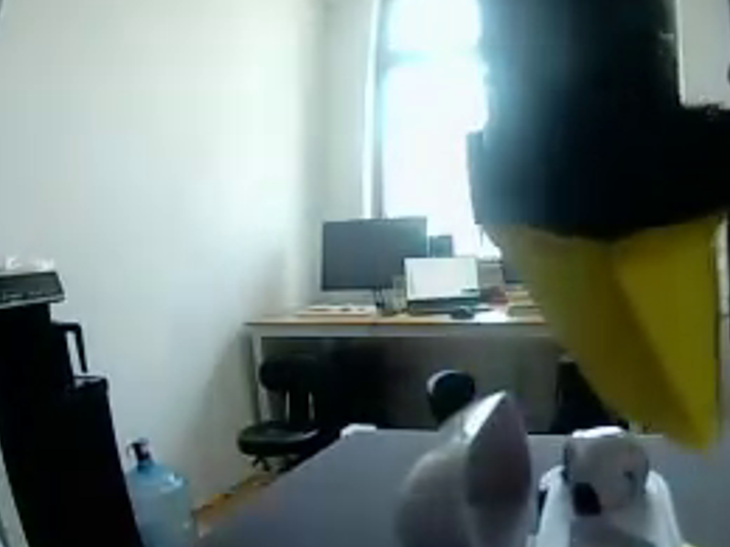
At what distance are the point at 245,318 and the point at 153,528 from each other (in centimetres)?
124.0

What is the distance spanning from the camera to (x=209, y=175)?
2.543m

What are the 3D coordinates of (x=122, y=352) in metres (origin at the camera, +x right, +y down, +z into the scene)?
(-0.934, 0.255, 2.074)

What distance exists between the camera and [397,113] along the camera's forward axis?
3268mm

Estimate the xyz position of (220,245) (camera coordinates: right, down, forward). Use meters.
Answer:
(-0.662, -0.130, 2.614)

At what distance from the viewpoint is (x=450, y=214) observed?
3135mm

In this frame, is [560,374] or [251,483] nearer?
[560,374]

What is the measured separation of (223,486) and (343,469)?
207.0cm

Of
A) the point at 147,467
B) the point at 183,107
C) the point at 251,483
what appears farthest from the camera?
the point at 251,483

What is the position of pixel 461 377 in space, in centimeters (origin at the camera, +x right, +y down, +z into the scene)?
(31.0, 33.5, 187.9)

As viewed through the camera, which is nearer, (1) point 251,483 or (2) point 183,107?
(2) point 183,107

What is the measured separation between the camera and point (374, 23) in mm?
3229

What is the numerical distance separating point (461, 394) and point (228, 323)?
124.6 cm

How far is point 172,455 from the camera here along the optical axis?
7.345 feet

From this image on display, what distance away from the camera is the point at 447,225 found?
3145 mm

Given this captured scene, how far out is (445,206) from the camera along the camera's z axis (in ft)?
10.339

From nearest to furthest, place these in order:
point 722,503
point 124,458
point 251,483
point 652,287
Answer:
point 652,287 → point 722,503 → point 124,458 → point 251,483

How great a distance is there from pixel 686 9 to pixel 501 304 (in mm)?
1777

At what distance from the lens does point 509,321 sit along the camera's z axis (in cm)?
214.1

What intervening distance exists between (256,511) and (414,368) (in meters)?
2.289

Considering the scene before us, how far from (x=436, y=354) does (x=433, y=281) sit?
0.344 m

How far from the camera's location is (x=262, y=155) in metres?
2.884
